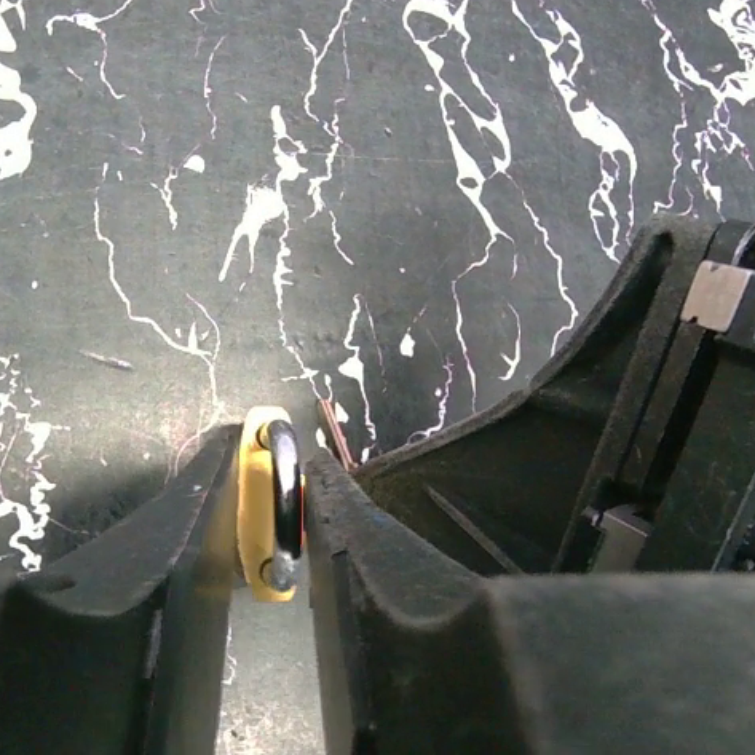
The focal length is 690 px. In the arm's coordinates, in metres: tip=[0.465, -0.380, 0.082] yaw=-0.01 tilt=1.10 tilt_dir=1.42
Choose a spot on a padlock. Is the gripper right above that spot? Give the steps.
Padlock: pixel (260, 524)
Spot straight below the gripper: (251, 466)
Offset right in the image: about 0.002 m
Offset up in the image: about -0.013 m
Image right, in the arm's axes = (cos(yaw), sin(yaw)) = (cos(-0.01), sin(-0.01)) = (1.000, -0.010)
Image up, in the arm's axes = (-sin(yaw), cos(yaw)) = (0.010, 1.000)
Move = offset right * image right + offset up * image up = 0.002 * (1.000, -0.010) + (-0.013) * (0.010, 1.000) = (0.002, -0.013) m
Target = tip + move = (0.465, -0.380) + (0.002, -0.013) = (0.467, -0.393) m
Distance to move = sqrt(0.002^2 + (-0.013)^2) = 0.013 m
Lined up (within 0.02 m)? 0.013 < 0.02, so yes
